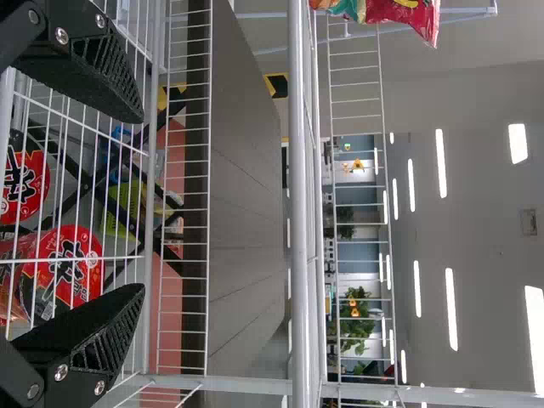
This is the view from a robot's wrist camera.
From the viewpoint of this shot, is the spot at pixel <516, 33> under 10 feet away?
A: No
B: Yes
B
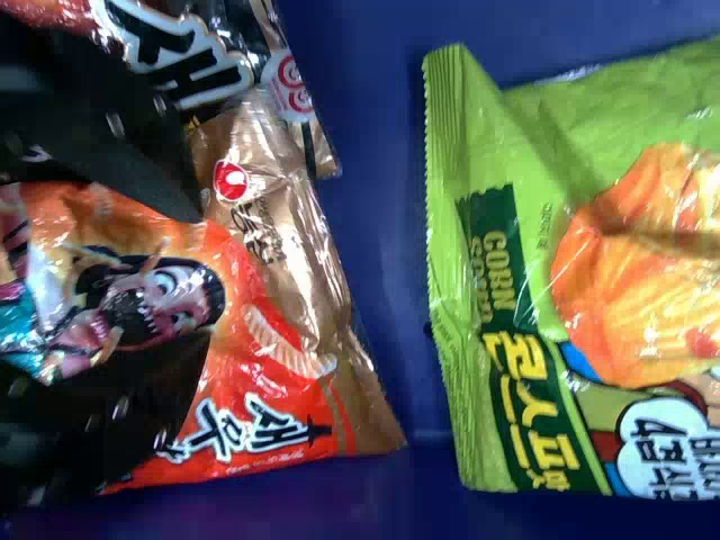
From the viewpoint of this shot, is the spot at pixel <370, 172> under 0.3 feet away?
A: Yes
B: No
B
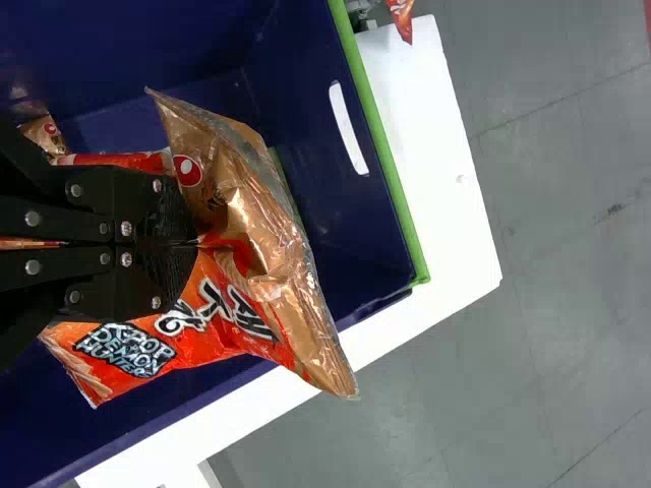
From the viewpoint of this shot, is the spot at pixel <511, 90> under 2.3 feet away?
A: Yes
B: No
B
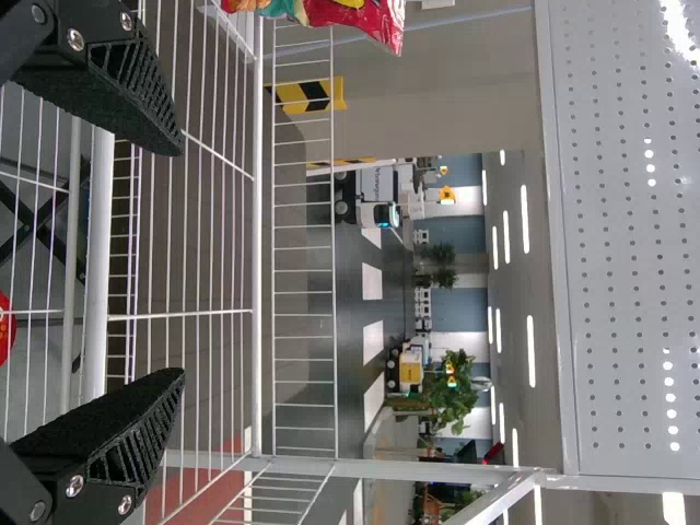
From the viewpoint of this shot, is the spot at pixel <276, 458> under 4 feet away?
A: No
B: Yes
B
